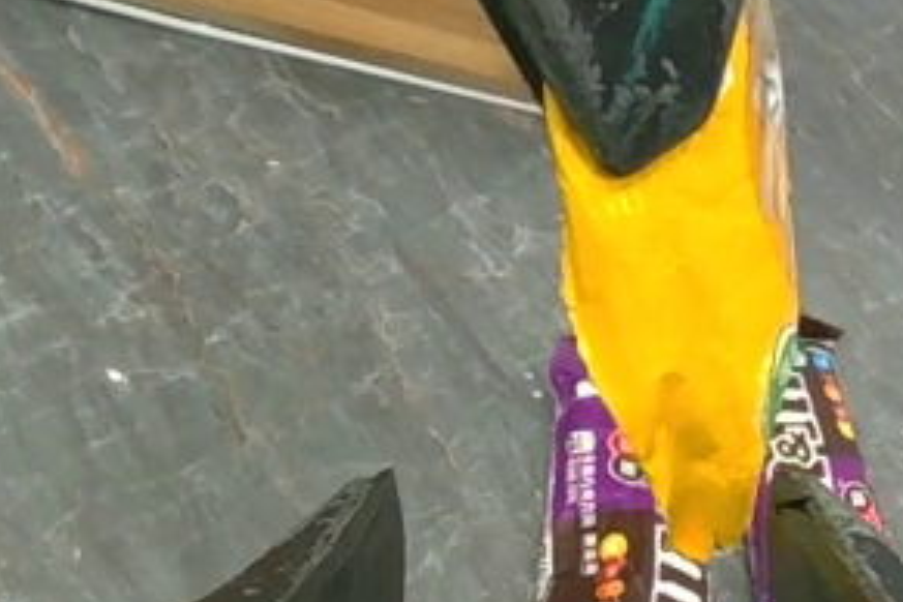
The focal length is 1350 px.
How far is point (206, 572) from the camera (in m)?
0.359
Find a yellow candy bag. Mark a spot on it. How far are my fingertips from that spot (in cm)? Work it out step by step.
Where the fingertips would meet: pixel (581, 503), depth ~ 15.0 cm
Yellow candy bag: pixel (681, 231), depth ~ 13.5 cm
Ahead = object depth - fingertip depth = 13.5 - 15.0 = -1.5 cm
Right of the fingertips ~ 1.0 cm
Down from the fingertips ~ -2.9 cm
Total distance = sqrt(ahead**2 + right**2 + down**2) = sqrt((-1.5)**2 + 1.0**2 + (-2.9)**2) = 3.4 cm
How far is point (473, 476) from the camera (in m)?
0.412
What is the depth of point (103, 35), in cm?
46.5
